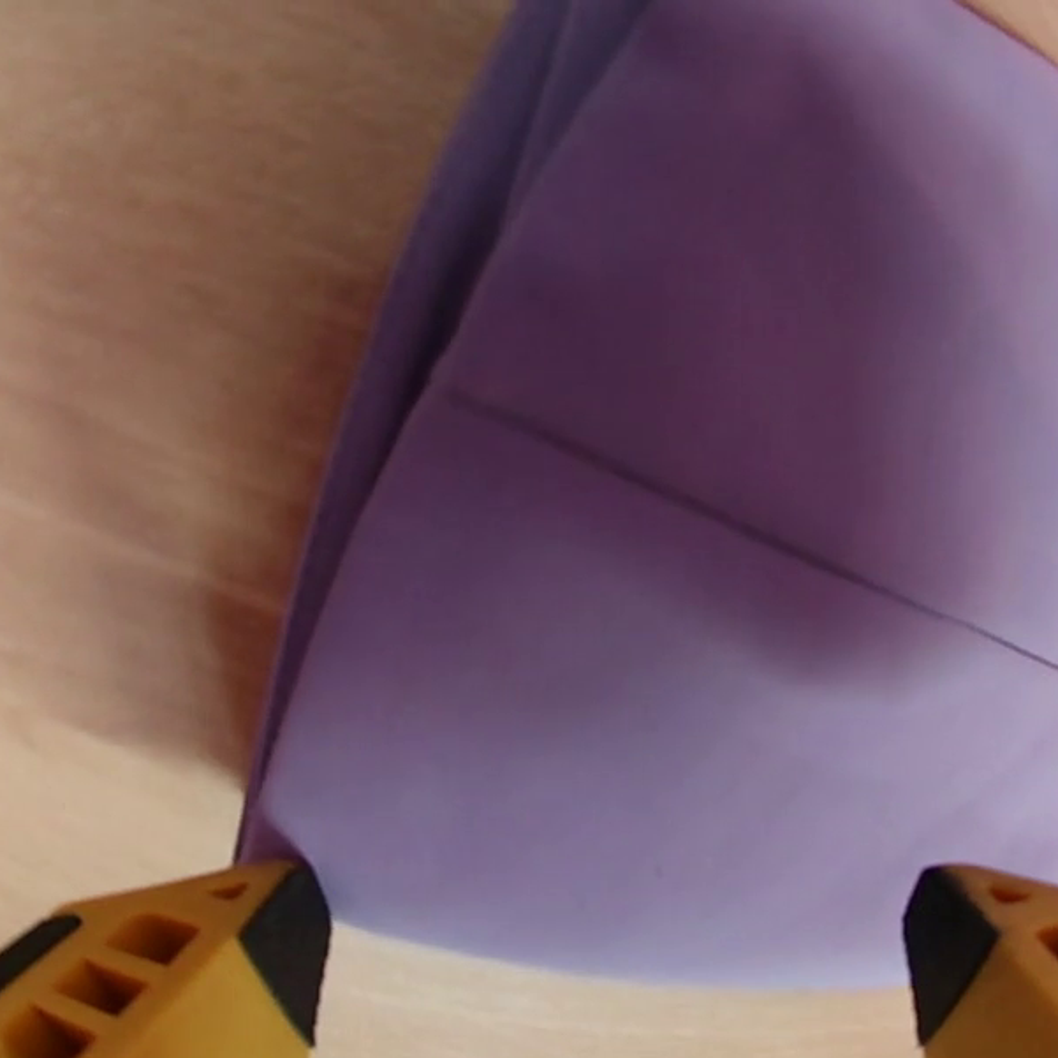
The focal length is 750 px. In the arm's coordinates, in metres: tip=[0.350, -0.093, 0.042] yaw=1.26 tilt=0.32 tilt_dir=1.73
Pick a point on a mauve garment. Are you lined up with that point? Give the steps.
Mauve garment: pixel (812, 514)
Going straight down, the gripper lands at: (579, 812)
Gap right in the picture ≈ 0.036 m
Gap up in the picture ≈ 0.045 m
Picture right, in the arm's axes = (cos(yaw), sin(yaw)) = (cos(1.26), sin(1.26)) = (0.306, 0.952)
Picture up, in the arm's axes = (-sin(yaw), cos(yaw)) = (-0.952, 0.306)
Move = gap right × picture right + gap up × picture up = 0.036 × (0.306, 0.952) + 0.045 × (-0.952, 0.306) = (-0.032, 0.048) m
Goal = tip + move = (0.350, -0.093) + (-0.032, 0.048) = (0.318, -0.045) m
Distance to move = √((-0.032)² + 0.048²) = 0.058 m
Lined up (within 0.02 m)? 0.058 ≥ 0.02, so no
